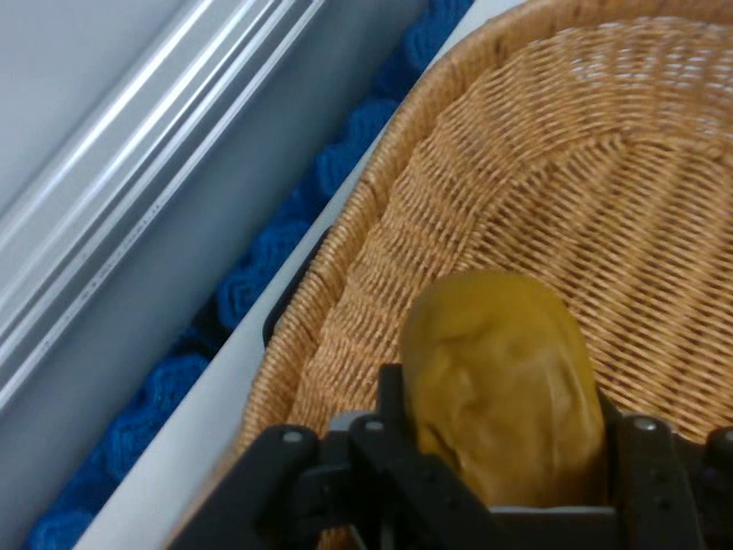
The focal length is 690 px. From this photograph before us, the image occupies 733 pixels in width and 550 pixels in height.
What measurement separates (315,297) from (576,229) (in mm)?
131

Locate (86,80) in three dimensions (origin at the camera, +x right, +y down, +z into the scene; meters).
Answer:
(-0.164, -0.113, 0.408)

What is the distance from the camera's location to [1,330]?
37.7 cm

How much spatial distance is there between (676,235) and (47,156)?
34.1 centimetres

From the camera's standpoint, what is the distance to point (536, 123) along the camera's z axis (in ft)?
1.159

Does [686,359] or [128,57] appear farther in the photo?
[128,57]

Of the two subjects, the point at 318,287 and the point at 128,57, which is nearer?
the point at 318,287

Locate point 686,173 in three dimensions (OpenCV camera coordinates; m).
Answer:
(0.154, -0.049, 0.339)

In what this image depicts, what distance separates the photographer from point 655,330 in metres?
0.315

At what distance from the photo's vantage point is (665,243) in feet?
1.076

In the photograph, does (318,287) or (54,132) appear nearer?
(318,287)

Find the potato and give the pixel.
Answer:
[505, 389]

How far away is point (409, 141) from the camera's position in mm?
341

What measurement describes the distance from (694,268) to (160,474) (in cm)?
27.1

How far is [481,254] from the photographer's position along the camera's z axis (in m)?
0.339

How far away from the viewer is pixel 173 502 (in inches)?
13.17

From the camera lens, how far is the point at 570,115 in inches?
13.91

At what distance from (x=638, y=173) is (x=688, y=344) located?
8.7 centimetres
